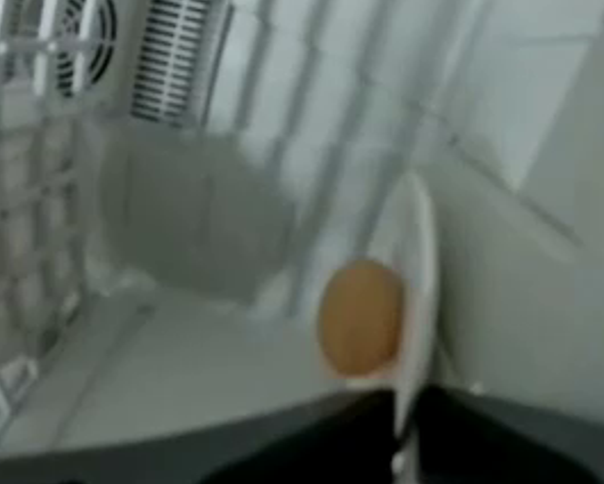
How far off is pixel (281, 222) from whoever took this picture? Roughly is fine. Spell it out.

twenty-three centimetres

depth from camera for pixel (199, 172)
Roughly is fine. Spell it out.

twenty-two centimetres

Pixel (210, 416) and pixel (178, 272): which is further from the camera?

pixel (178, 272)

depth from camera for pixel (174, 265)
Roughly is fine. Spell it out.

twenty-six centimetres

